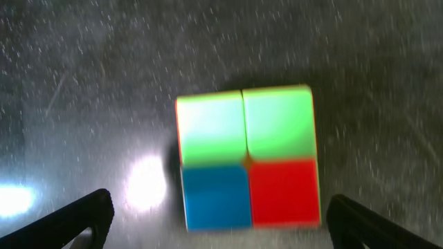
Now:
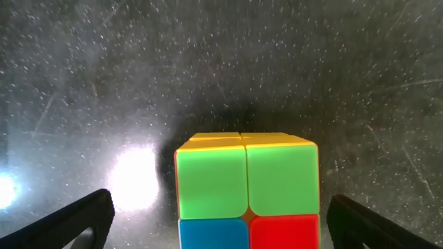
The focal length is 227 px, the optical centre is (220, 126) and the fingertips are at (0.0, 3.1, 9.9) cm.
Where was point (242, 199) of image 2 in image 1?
[240, 142]
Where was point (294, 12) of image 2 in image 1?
out of view
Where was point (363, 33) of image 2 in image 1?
[358, 2]
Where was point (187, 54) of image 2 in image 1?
[189, 31]
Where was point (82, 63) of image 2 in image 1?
[90, 44]
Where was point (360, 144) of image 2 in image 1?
[361, 111]
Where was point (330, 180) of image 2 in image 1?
[332, 148]
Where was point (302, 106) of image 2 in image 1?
[300, 75]
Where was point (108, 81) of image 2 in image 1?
[115, 60]
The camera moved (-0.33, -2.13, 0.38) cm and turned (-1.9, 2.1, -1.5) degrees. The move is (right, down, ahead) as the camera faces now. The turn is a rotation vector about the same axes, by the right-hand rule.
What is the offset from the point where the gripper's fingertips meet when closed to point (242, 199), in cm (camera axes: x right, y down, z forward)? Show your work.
Same point in image 1: (240, 142)
Lens distortion: small
With the camera's turn undone = (240, 142) rotated by (1.9, -2.1, 1.5) degrees = (231, 135)
Disparity in y = 135 - 199 = -64 px
Pixels from centre = 135 - 126 = 9 px
Depth = (focal length * move down - pixels from centre * move ahead) / disparity = (227 * (-2.13) - 9 * 0.38) / (-64) = (-483.51 - 3.42) / (-64) = -486.93 / (-64) = 7.6 cm
Right of the camera = (x - centre x) * depth / focal length = (242 - 220) * 7.6 / 227 = 0.7 cm
Down from the camera = (y - centre y) * depth / focal length = (199 - 126) * 7.6 / 227 = 2.4 cm
Offset = (right, down, depth) - fingertips = (0.7, 2.4, 7.6) - (0.0, 3.1, 9.9) = (0.7, -0.7, -2.3) cm
Between the fingers? maybe
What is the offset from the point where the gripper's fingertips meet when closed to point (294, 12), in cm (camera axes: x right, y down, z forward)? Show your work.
Same point in image 1: out of view, so can't triangulate
Depth by eye: about 12.4 cm
Right of the camera = (x - centre x) * depth / focal length = (294 - 220) * 12.4 / 227 = 4.0 cm
Down from the camera = (y - centre y) * depth / focal length = (12 - 126) * 12.4 / 227 = -6.2 cm
Offset = (right, down, depth) - fingertips = (4.0, -6.2, 12.4) - (0.0, 3.1, 9.9) = (4.0, -9.3, 2.5) cm
Between the fingers? no
